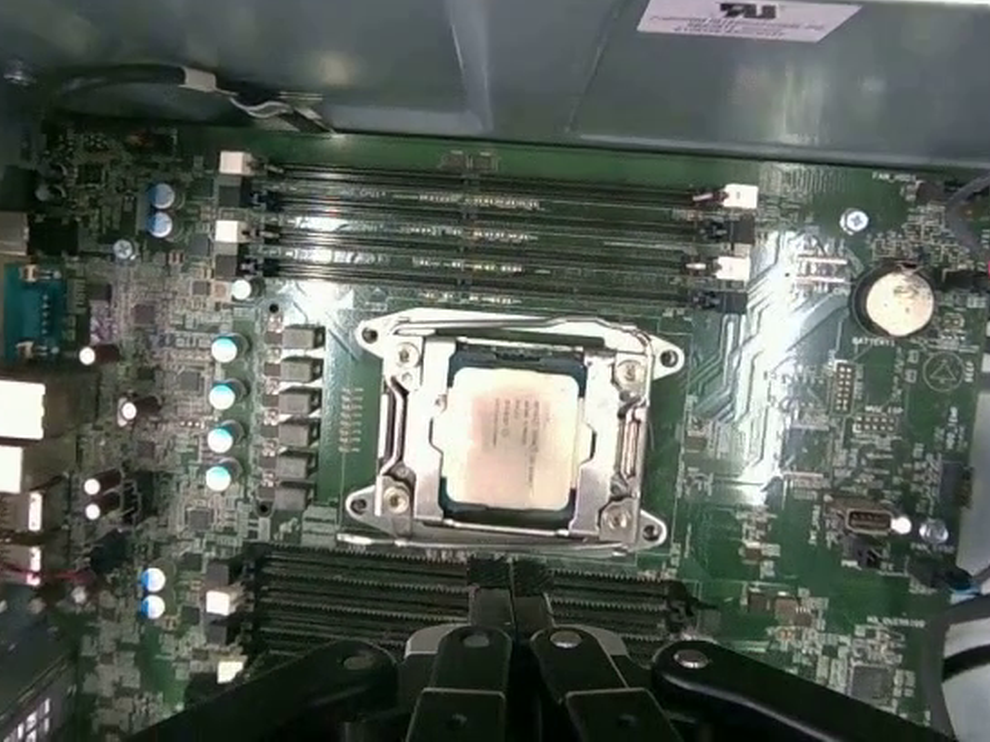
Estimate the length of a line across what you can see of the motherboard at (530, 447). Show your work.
True size: about 28.9 cm
Opposite edges: (81, 429), (967, 466)
Size in pixels = sqrt((967 - 81)^2 + (466 - 429)^2) = 887 px
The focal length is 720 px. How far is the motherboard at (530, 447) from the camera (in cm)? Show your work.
Depth = focal length * true size / size in pixels = 720 * 28.9 / 887 = 23.5 cm
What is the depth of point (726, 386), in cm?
22.8
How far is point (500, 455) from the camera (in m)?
0.225
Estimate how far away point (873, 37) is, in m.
0.117
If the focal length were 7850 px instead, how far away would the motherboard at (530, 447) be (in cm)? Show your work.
Depth = focal length * true size / size in pixels = 7850 * 28.9 / 887 = 255.8 cm
